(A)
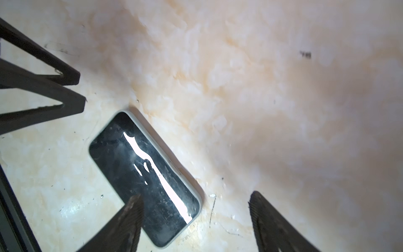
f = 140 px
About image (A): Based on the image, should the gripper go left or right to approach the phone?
left

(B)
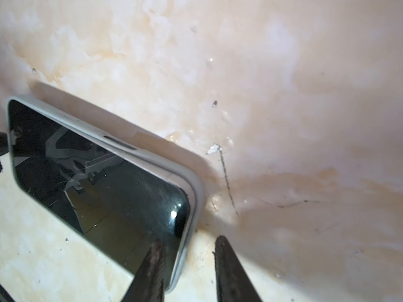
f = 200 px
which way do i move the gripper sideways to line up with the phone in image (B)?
left

